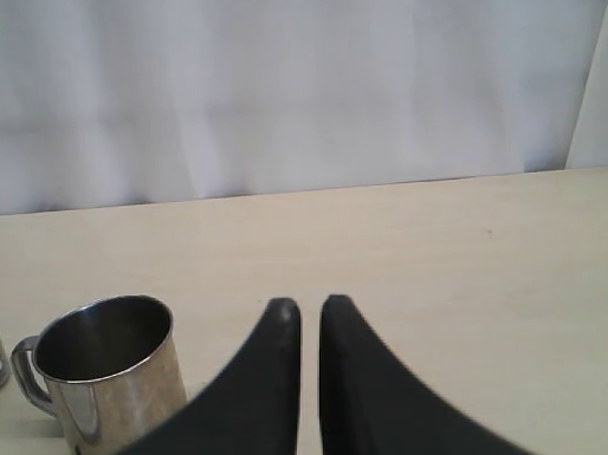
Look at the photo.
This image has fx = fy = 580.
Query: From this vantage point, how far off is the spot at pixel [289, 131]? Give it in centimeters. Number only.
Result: 67.7
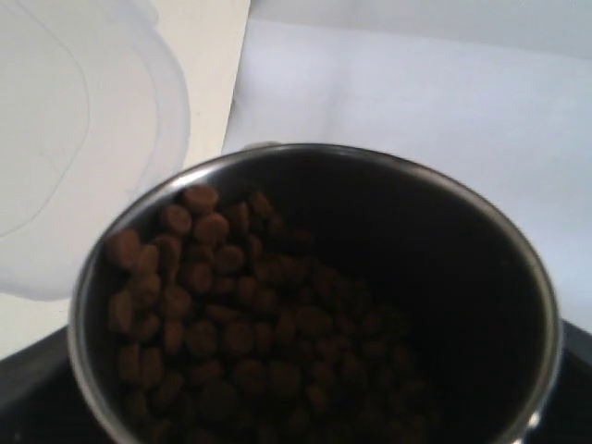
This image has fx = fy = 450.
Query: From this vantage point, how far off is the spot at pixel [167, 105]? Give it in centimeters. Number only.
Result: 38.4
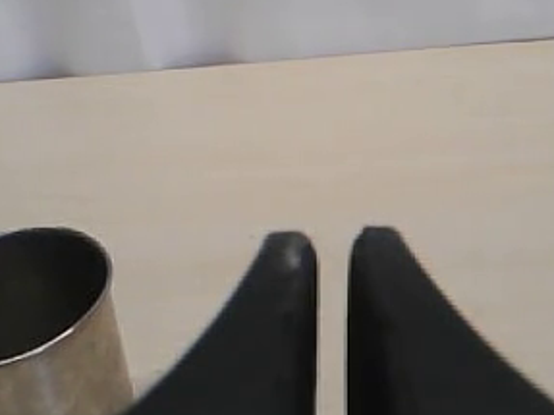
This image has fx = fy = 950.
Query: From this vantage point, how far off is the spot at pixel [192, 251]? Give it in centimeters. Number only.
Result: 51.3
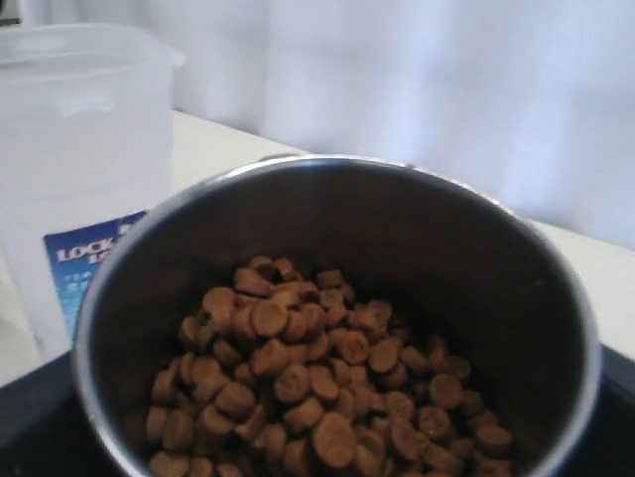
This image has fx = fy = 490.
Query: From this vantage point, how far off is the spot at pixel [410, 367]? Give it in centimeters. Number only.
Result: 8.2
